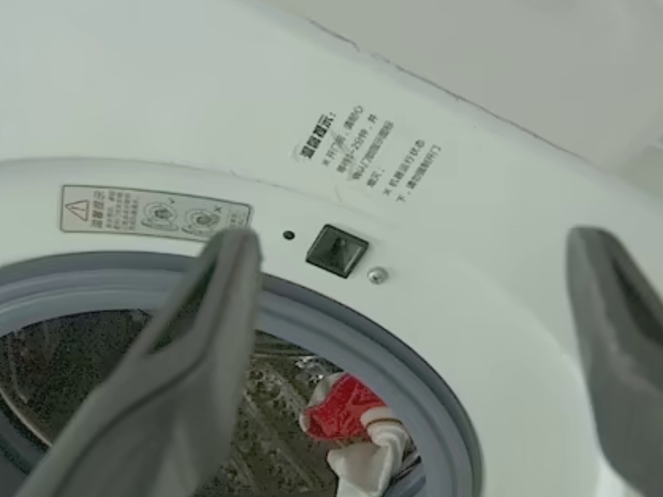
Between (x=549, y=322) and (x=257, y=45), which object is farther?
(x=549, y=322)

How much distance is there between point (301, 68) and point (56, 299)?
180 mm

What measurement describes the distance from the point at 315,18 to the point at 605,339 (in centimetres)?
20.5

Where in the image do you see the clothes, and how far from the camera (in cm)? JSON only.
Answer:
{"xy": [352, 420], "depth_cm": 64.7}

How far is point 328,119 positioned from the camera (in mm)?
284

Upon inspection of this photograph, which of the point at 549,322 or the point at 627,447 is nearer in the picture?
the point at 627,447

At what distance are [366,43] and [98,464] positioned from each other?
0.219m

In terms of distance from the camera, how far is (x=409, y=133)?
28.4 centimetres

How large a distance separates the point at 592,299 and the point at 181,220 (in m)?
0.270

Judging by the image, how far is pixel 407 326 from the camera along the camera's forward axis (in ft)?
1.231

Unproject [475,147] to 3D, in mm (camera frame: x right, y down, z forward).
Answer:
(54, -38, 285)

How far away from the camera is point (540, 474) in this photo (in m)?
0.437

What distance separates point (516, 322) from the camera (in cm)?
35.9

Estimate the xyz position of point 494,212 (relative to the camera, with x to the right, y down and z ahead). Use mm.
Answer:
(65, -14, 302)

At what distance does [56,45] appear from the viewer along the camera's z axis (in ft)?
0.907

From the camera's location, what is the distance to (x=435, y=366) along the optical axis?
392 mm

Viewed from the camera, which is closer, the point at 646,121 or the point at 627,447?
the point at 627,447

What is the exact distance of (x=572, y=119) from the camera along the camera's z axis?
1.031 ft
